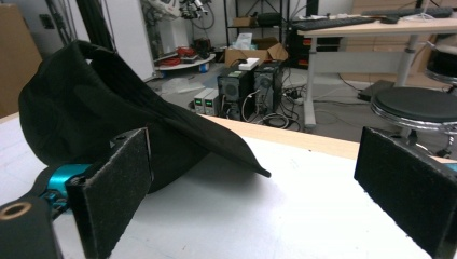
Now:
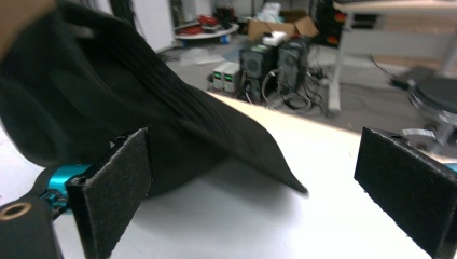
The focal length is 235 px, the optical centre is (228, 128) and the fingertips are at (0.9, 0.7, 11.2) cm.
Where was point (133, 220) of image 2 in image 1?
[132, 219]
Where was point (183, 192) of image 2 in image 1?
[172, 191]
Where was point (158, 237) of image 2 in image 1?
[152, 226]
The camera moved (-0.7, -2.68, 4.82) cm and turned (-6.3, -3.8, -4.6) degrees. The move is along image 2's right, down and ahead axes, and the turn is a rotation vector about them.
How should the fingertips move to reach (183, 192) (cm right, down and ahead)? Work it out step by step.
Match in image 1: (172, 191)
Lens distortion: small
Without the rotation = (172, 191) rotated by (6.3, 3.8, 4.6) degrees = (186, 159)
Disparity in y = 159 − 192 = -33 px
Pixels from centre = 159 − 128 = 31 px
Depth = (focal length × move down − pixels from centre × move ahead) / disparity = (235 × (-2.68) − 31 × 4.82) / (-33) = (-629.8 − 149.42) / (-33) = -779.22 / (-33) = 23.6 cm
Right of the camera = (x − centre x) × depth / focal length = (183 − 228) × 23.6 / 235 = -4.5 cm
Down from the camera = (y − centre y) × depth / focal length = (192 − 128) × 23.6 / 235 = 6.4 cm
From the fingertips = (right, down, depth) − fingertips = (-4.5, 6.4, 23.6) − (0.9, 0.7, 11.2) = (-5.4, 5.7, 12.4) cm
Would closing now pinch that exact spot? no
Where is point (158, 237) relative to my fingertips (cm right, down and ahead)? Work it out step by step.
Match in image 1: (152, 226)
Lens distortion: small
Without the rotation = (152, 226) rotated by (6.3, 3.8, 4.6) degrees = (165, 190)
Disparity in y = 190 − 237 = -47 px
Pixels from centre = 190 − 128 = 62 px
Depth = (focal length × move down − pixels from centre × move ahead) / disparity = (235 × (-2.68) − 62 × 4.82) / (-47) = (-629.8 − 298.84) / (-47) = -928.64 / (-47) = 19.8 cm
Right of the camera = (x − centre x) × depth / focal length = (158 − 228) × 19.8 / 235 = -5.9 cm
Down from the camera = (y − centre y) × depth / focal length = (237 − 128) × 19.8 / 235 = 9.2 cm
From the fingertips = (right, down, depth) − fingertips = (-5.9, 9.2, 19.8) − (0.9, 0.7, 11.2) = (-6.8, 8.5, 8.6) cm
Would closing now pinch that exact spot? no
